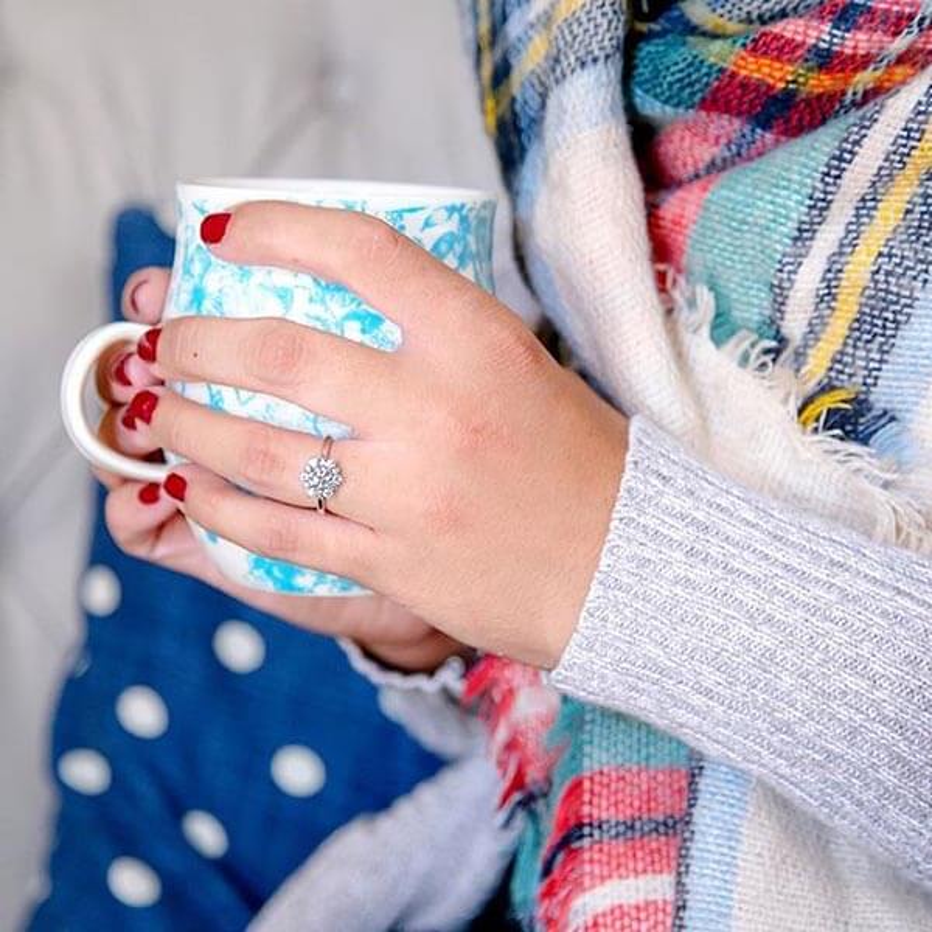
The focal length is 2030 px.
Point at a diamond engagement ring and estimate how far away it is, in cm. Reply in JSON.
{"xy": [322, 476], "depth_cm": 53.1}
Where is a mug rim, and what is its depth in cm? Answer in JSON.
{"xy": [333, 191], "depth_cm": 55.4}
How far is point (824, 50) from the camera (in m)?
0.61
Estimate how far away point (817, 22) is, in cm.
61.2
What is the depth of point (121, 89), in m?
0.76
